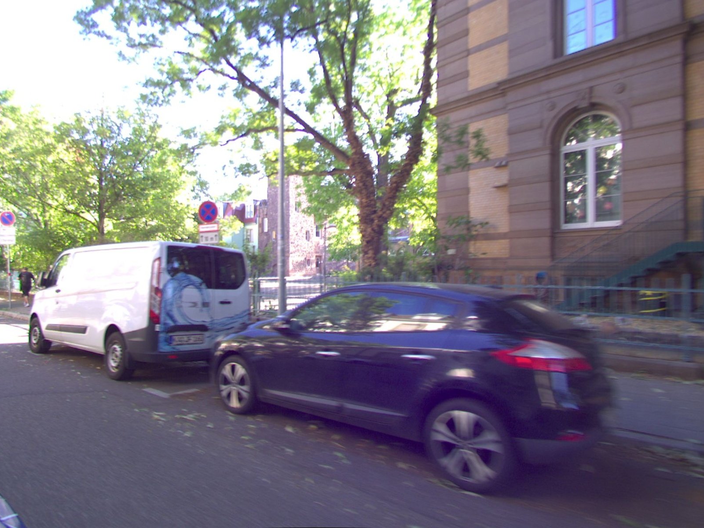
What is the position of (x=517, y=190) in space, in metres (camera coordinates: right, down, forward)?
(4.73, -2.06, 13.05)

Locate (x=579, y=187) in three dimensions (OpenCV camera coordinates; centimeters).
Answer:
(615, -204, 1243)

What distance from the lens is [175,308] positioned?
18.9ft

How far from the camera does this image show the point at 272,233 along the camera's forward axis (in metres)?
52.5

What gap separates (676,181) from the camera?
10477mm

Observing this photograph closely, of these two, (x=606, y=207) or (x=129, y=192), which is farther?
(x=129, y=192)

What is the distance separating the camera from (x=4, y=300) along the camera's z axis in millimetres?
21018

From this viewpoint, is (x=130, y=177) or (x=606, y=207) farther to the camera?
(x=130, y=177)

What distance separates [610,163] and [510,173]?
97.1 inches

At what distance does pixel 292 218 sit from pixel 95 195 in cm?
3434

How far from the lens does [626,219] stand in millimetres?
11401

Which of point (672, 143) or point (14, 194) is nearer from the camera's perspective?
point (672, 143)

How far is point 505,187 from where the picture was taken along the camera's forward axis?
13.6m

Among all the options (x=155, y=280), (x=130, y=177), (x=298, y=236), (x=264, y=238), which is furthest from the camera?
(x=264, y=238)

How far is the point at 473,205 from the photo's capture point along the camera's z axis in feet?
46.9

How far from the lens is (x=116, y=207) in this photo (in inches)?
705

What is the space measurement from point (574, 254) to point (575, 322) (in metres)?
9.82

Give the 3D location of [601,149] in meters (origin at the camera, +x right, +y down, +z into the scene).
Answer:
(6.71, -3.02, 12.38)

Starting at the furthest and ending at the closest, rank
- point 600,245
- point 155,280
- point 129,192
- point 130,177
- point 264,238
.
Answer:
1. point 264,238
2. point 129,192
3. point 130,177
4. point 600,245
5. point 155,280

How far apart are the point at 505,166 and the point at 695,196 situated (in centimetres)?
462

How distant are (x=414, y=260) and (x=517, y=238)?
329 centimetres

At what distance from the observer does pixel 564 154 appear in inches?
500

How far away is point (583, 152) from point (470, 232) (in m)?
3.74
